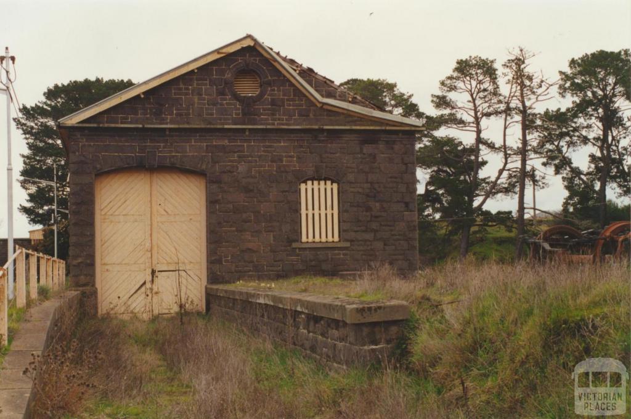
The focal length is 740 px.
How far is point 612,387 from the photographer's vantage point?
5.62 m

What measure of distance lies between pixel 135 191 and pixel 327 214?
4.55m

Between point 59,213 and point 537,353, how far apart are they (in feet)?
155

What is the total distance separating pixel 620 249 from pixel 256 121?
8.97 metres

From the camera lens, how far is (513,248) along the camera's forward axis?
38.8 meters

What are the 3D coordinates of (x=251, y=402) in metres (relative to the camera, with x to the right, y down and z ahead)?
(-0.63, 1.92, 7.34)

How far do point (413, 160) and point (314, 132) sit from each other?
8.33 ft

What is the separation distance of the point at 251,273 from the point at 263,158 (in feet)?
9.03

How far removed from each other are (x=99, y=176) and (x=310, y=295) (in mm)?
8587

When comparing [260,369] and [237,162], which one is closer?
[260,369]

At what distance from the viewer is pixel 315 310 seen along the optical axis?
938cm

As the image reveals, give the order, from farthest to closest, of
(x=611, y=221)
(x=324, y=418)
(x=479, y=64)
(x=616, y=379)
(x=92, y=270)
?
1. (x=479, y=64)
2. (x=611, y=221)
3. (x=92, y=270)
4. (x=324, y=418)
5. (x=616, y=379)

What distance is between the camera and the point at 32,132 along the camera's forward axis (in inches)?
1965

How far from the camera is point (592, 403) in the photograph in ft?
18.1

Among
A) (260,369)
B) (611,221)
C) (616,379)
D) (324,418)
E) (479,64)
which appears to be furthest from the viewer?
(479,64)

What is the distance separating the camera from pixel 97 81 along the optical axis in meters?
49.2

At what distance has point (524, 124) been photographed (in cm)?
3750

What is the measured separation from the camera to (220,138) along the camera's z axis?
57.1 ft

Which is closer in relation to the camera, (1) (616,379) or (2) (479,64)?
(1) (616,379)

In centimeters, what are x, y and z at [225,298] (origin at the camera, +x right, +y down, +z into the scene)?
(-184, 183, 1517)

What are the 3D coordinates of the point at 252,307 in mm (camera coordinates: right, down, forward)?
(-1078, 1683, 12742)

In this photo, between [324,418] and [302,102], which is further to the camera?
[302,102]

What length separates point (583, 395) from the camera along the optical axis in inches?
223
